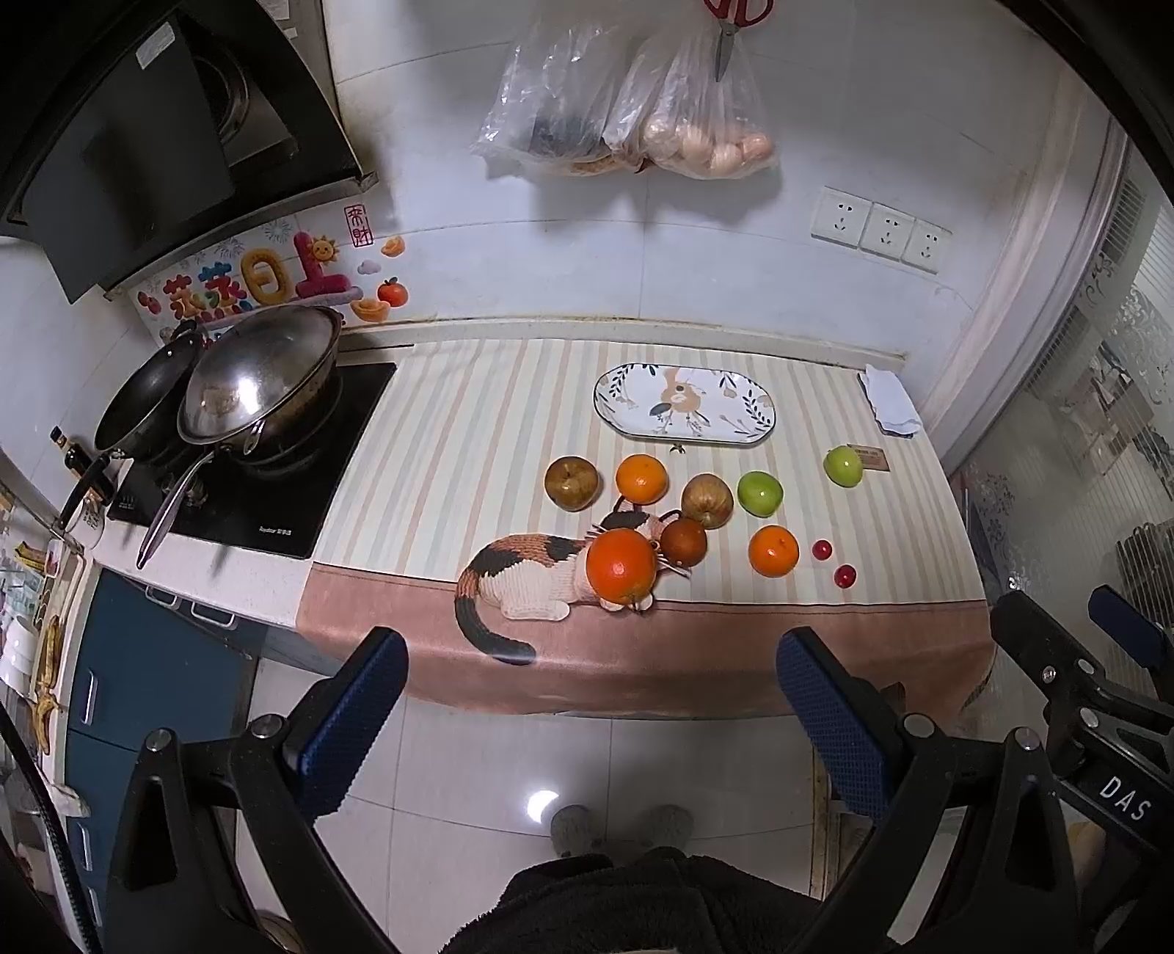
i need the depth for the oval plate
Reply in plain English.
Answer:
26.4 inches.
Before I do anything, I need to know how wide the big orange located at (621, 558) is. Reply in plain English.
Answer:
3.0 inches, roughly.
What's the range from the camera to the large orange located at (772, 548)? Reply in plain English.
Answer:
Its depth is about 19.3 inches.
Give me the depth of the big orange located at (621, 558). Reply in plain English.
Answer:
The camera is 18.2 inches from the big orange located at (621, 558).
